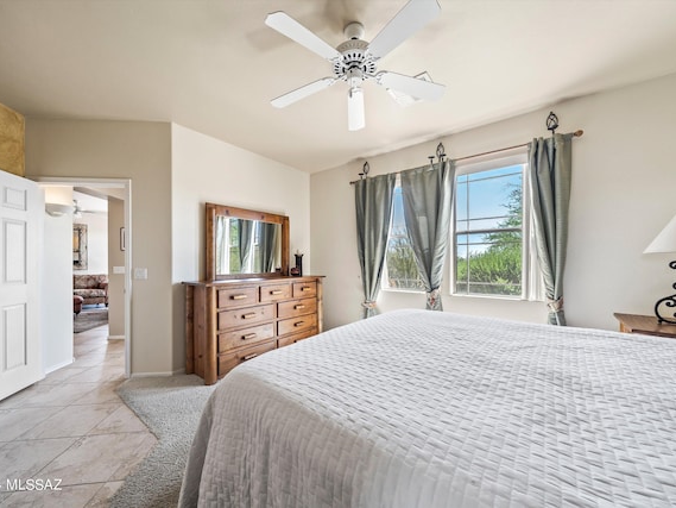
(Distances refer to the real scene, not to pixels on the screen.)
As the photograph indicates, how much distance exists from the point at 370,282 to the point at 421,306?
0.68 metres

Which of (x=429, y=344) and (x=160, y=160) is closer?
(x=429, y=344)

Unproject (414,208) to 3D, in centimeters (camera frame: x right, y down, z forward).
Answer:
(87, -52, 322)

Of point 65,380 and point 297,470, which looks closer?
point 297,470

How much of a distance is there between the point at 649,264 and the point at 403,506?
2.76 meters

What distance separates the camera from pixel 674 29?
1669 millimetres

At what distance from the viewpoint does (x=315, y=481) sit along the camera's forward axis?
703 millimetres

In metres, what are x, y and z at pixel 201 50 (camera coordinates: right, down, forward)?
(-0.89, -1.32, 1.84)

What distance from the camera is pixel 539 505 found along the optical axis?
19.1 inches

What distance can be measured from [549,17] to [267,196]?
3119 millimetres

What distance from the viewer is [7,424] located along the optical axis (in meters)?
2.01

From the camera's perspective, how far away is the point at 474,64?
6.49 ft

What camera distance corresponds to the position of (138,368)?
9.21 feet

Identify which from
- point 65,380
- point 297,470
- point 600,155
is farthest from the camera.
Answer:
point 65,380

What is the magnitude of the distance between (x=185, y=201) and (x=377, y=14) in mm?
2430

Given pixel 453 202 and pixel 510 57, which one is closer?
pixel 510 57

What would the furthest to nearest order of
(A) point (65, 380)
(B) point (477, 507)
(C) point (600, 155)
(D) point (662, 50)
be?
(A) point (65, 380) > (C) point (600, 155) > (D) point (662, 50) > (B) point (477, 507)

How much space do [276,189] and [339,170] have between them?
931 millimetres

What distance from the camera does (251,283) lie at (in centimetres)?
294

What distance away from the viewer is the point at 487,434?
0.66m

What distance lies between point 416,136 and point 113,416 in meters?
3.72

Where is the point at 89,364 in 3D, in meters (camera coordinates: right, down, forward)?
(-2.79, 1.24, 3.19)

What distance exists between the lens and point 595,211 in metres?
2.33
